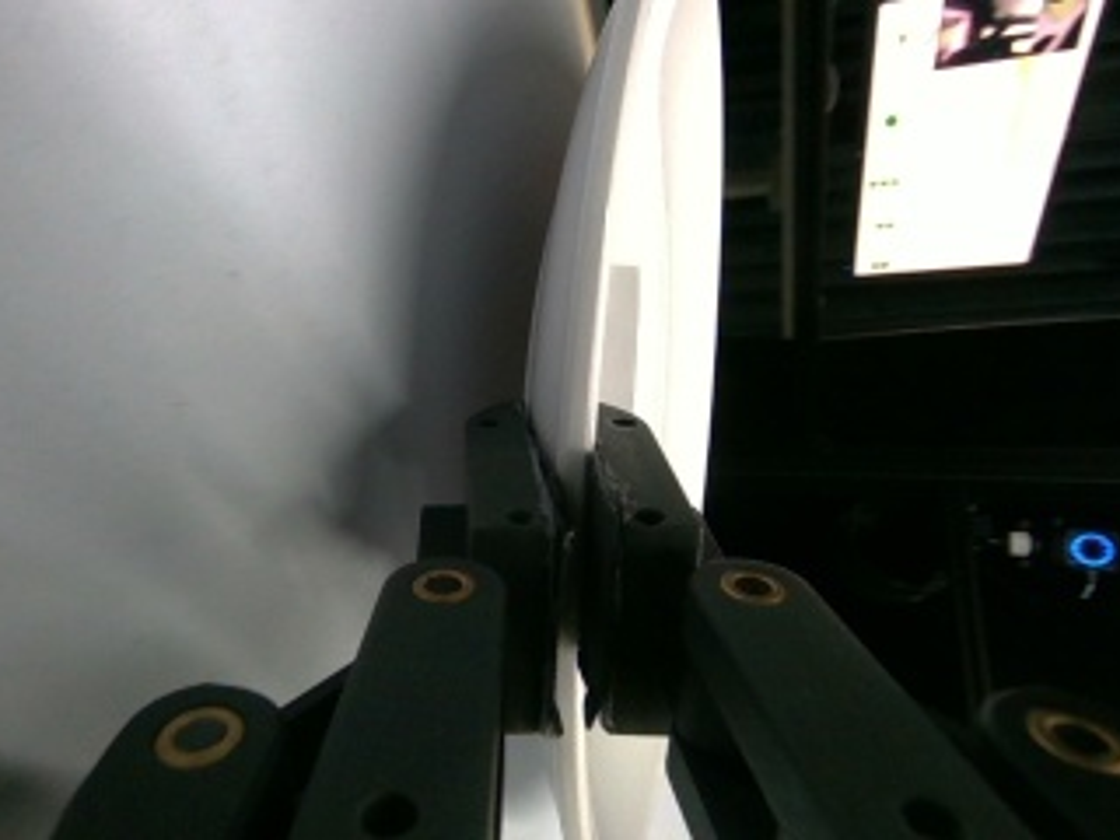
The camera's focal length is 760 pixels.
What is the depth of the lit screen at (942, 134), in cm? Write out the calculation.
Real span ~ 33.9 cm
Endpoints: (865, 128), (1063, 145)
Apparent span = sqrt((1063 - 865)**2 + (145 - 128)**2) = 199 px
Distance = focal length * real span / apparent span = 760 * 33.9 / 199 = 129.5 cm
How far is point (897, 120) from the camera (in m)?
1.331
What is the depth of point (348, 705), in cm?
5.5
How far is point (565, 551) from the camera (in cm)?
8.8
